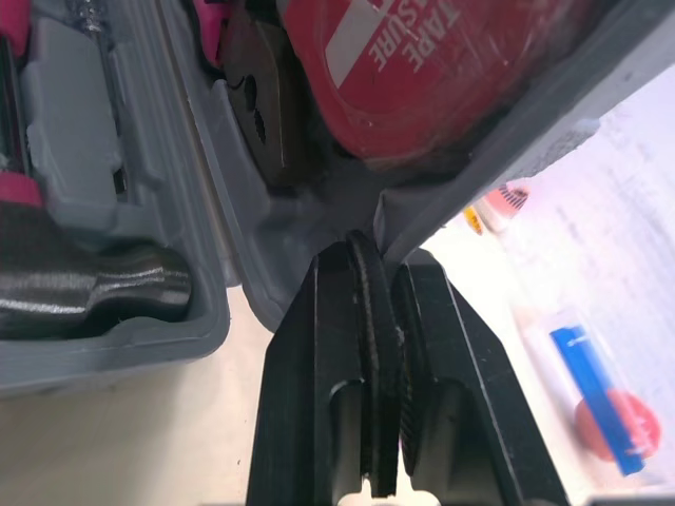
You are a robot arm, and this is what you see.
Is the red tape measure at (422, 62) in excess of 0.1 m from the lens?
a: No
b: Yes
a
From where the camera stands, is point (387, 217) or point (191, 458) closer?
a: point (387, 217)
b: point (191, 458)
a
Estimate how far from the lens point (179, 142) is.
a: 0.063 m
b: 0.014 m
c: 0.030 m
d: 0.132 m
d
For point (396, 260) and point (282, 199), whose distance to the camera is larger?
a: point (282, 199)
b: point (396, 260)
a
